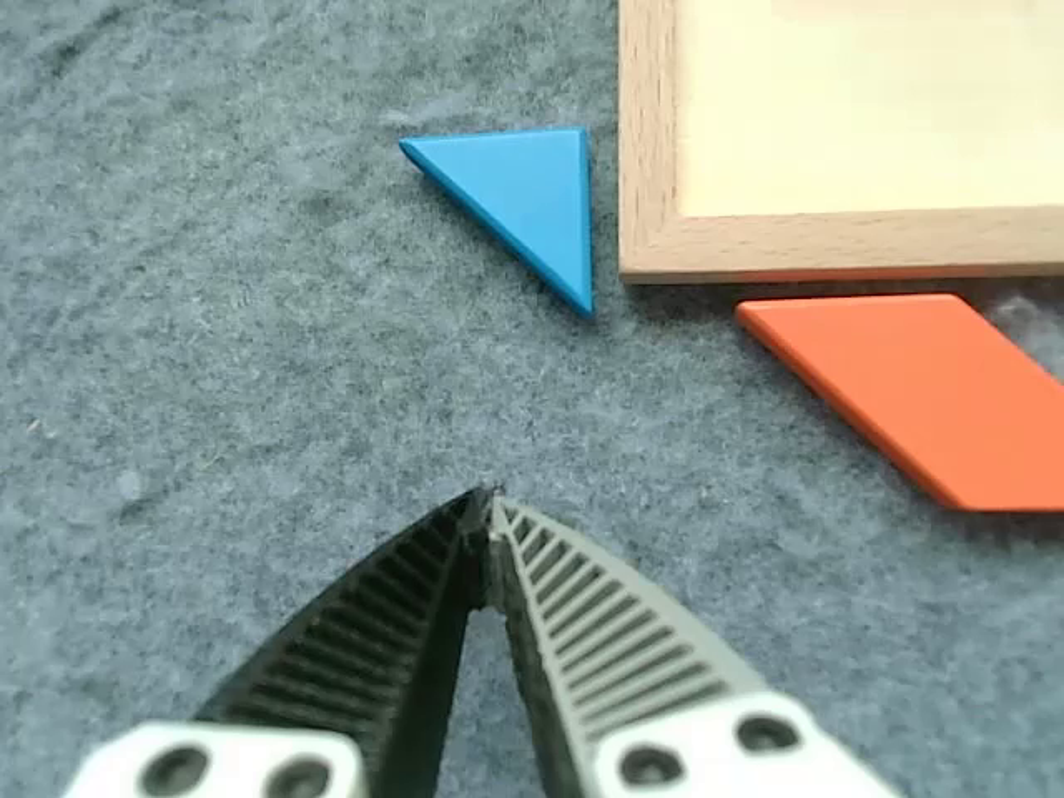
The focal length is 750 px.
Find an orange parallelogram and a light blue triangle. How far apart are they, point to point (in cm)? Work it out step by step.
Orange parallelogram: pixel (923, 388), depth ≈ 12.1 cm
Light blue triangle: pixel (519, 198), depth ≈ 13.2 cm
Gap across the image ≈ 7.3 cm
Depth gap = 13.2 - 12.1 = 1.1 cm
Total distance = sqrt(gap across the image^2 + depth gap^2) = sqrt(7.3^2 + 1.1^2) = 7.4 cm
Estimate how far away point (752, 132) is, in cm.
13.4
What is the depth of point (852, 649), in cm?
12.7
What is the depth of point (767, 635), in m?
0.129
